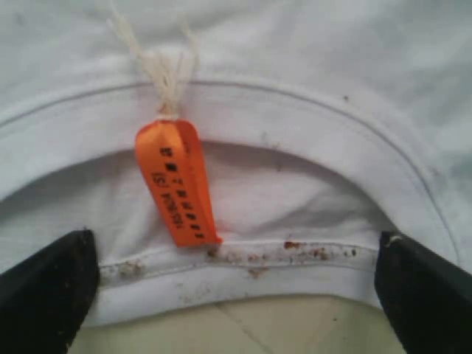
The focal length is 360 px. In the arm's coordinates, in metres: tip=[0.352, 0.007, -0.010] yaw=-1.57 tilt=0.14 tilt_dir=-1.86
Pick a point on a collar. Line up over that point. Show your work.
Collar: pixel (295, 110)
Where the gripper would land: (235, 239)
Offset right in the image ≈ 0.018 m
Offset up in the image ≈ 0.045 m
Image right, in the arm's axes = (cos(yaw), sin(yaw)) = (cos(-1.57), sin(-1.57)) = (0.001, -1.000)
Image up, in the arm's axes = (-sin(yaw), cos(yaw)) = (1.000, 0.001)
Move = offset right · image right + offset up · image up = 0.018 · (0.001, -1.000) + 0.045 · (1.000, 0.001) = (0.045, -0.018) m
Goal = tip + move = (0.352, 0.007) + (0.045, -0.018) = (0.397, -0.011) m
Distance to move = √(0.045² + (-0.018)²) = 0.048 m
Lined up already (within 0.02 m)? 0.048 ≥ 0.02, so no
